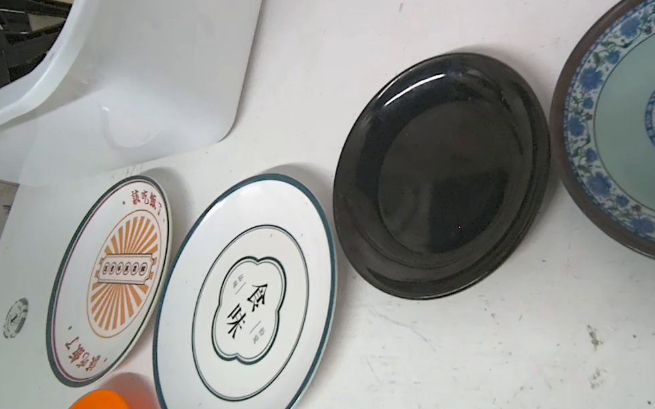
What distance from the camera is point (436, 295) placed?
0.241 meters

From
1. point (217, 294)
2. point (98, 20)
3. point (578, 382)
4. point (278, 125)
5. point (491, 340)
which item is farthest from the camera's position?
point (278, 125)

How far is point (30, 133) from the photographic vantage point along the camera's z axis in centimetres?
44.5

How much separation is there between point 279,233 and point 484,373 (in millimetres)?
185

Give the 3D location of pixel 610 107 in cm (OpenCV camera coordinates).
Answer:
(15.4, -5.0, 21.6)

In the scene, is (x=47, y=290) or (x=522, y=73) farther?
(x=47, y=290)

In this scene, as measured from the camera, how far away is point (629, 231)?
186mm

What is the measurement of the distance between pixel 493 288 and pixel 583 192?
0.070m

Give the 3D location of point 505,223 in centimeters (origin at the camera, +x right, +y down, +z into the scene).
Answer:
(9.6, 1.0, 22.7)

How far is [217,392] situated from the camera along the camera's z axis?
0.351 m

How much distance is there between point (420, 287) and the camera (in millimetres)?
249

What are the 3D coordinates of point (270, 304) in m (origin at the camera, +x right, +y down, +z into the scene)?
(-0.035, 0.066, 0.342)

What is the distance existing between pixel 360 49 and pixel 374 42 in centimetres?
1.5

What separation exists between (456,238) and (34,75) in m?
0.283

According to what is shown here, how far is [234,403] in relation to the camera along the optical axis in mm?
337

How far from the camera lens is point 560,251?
218 millimetres

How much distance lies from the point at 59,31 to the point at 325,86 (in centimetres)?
22.6

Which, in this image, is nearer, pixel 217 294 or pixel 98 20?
pixel 98 20

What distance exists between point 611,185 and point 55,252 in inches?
23.51

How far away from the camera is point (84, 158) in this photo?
0.517 m

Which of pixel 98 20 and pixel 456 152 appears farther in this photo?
pixel 98 20

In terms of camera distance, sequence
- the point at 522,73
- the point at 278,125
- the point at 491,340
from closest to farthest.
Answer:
the point at 491,340, the point at 522,73, the point at 278,125

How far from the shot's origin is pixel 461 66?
0.275 metres
